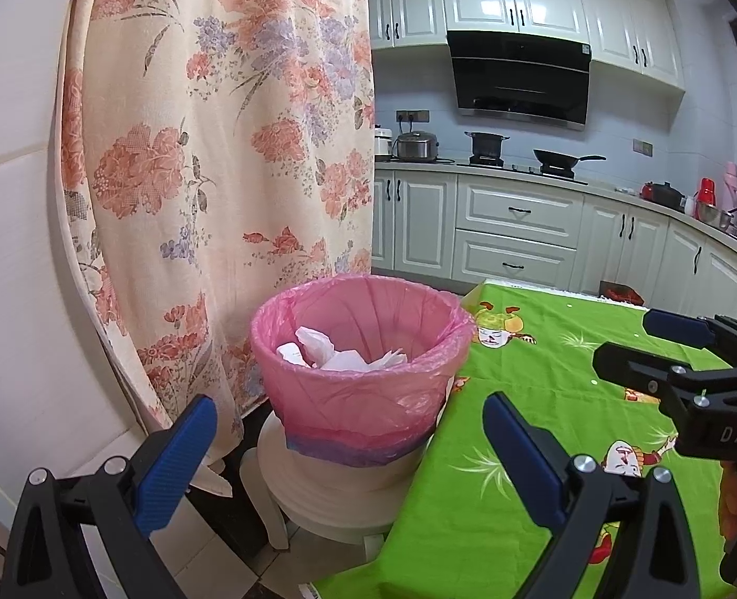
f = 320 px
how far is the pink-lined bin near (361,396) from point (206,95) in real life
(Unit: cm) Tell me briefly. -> About 39.6 cm, straight-line.
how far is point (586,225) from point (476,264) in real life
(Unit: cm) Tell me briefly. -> About 71.3 cm, straight-line.
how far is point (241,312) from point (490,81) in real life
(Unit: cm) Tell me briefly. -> About 208.7 cm, straight-line.
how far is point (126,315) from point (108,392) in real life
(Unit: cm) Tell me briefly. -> About 8.6 cm, straight-line.
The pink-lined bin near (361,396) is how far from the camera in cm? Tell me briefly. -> It's roughly 26.7 cm from the lens.
